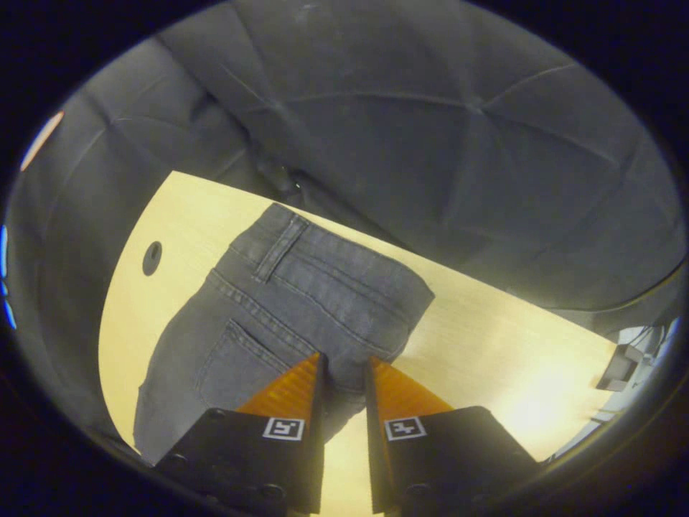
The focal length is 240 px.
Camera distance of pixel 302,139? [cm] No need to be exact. 44 cm
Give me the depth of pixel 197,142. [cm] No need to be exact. 41 cm
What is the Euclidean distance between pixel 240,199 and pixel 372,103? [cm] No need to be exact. 26 cm
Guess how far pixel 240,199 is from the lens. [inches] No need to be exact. 9 in
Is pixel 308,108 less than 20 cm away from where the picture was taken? No
